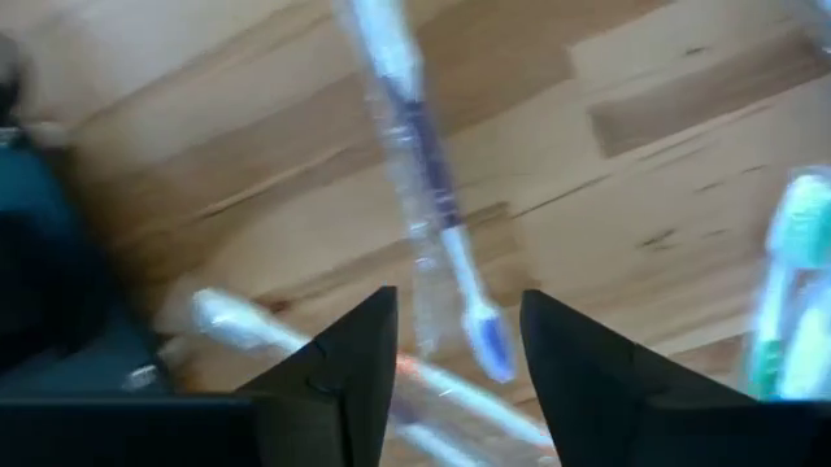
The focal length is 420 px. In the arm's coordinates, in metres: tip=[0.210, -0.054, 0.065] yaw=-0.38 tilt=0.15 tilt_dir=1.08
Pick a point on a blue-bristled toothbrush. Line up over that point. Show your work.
Blue-bristled toothbrush: at (379, 23)
Where the gripper would land: (440, 252)
Error right in the picture ≈ -0.023 m
Error up in the picture ≈ 0.087 m
Picture right, in the arm's axes = (cos(yaw), sin(yaw)) = (cos(-0.38), sin(-0.38)) = (0.929, -0.371)
Picture up, in the arm's axes = (-sin(yaw), cos(yaw)) = (0.371, 0.929)
Move = error right × picture right + error up × picture up = -0.023 × (0.929, -0.371) + 0.087 × (0.371, 0.929) = (0.011, 0.089) m
Goal = tip + move = (0.210, -0.054) + (0.011, 0.089) = (0.221, 0.035) m
Distance to move = √(0.011² + 0.089²) = 0.090 m
Lined up already (within 0.02 m)? 0.090 ≥ 0.02, so no
